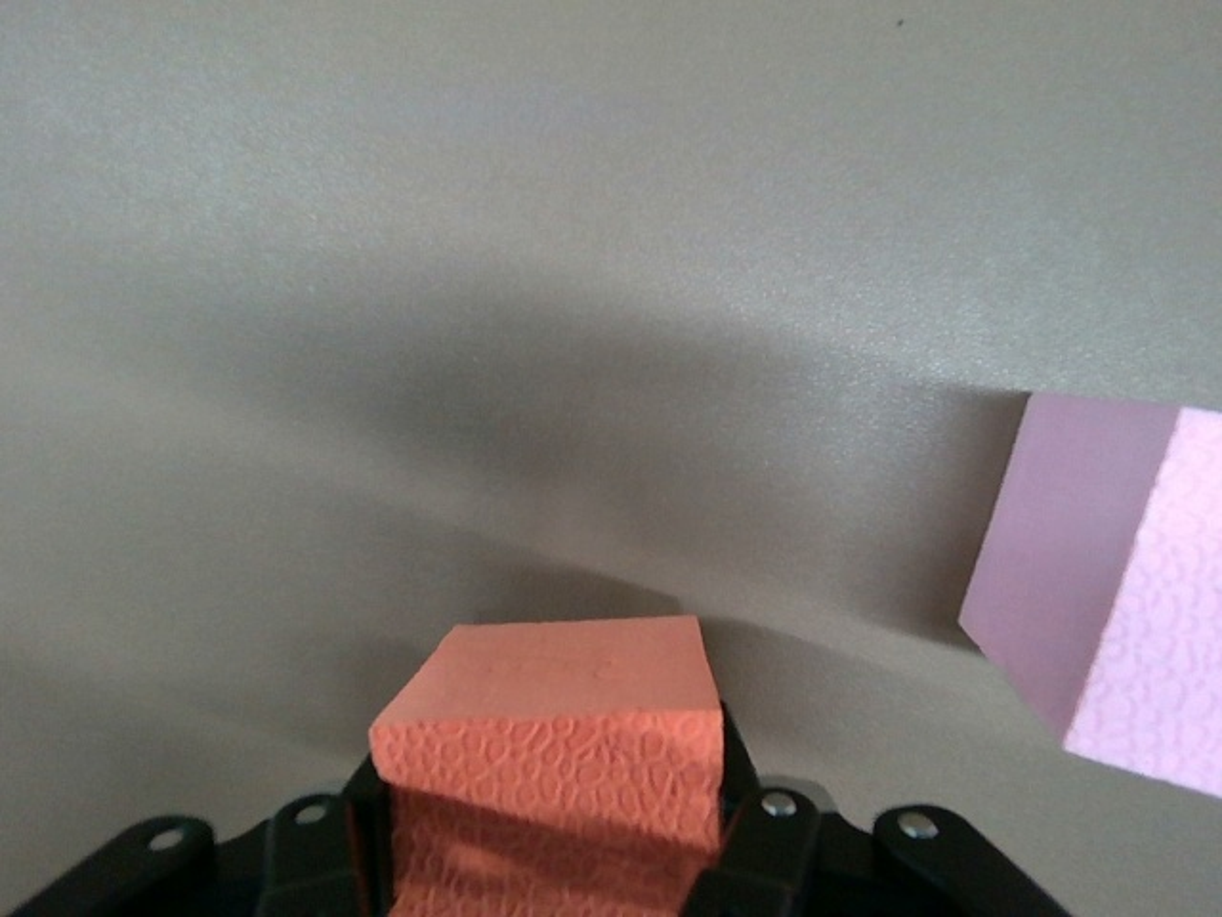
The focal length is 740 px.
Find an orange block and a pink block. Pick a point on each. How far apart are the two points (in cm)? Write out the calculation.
Orange block: pixel (548, 753), depth: about 11.9 cm
Pink block: pixel (1093, 602), depth: about 12.5 cm
Offset in the image plane: about 9.5 cm
Depth offset = 12.5 - 11.9 = 0.6 cm
Distance = sqrt(offset in the image plane^2 + depth offset^2) = sqrt(9.5^2 + 0.6^2) = 9.5 cm
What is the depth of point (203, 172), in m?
0.19
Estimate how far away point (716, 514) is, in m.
0.18
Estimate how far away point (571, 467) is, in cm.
18.9
